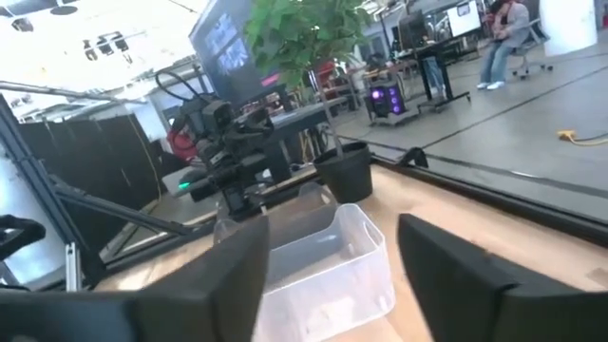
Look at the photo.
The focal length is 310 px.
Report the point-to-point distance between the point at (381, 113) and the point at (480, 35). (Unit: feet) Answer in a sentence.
A string stretched from the point at (381, 113) to the point at (480, 35) would measure 6.2 ft.
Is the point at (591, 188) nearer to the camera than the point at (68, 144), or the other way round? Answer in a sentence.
Measured from the camera, the closer of the point at (68, 144) and the point at (591, 188) is the point at (591, 188).
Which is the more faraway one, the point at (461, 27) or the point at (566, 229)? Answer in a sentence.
Comparing how far the point at (461, 27) and the point at (566, 229) are from the camera, the farther is the point at (461, 27).
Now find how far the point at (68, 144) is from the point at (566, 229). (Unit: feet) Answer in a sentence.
The distance of the point at (566, 229) from the point at (68, 144) is about 14.7 ft.
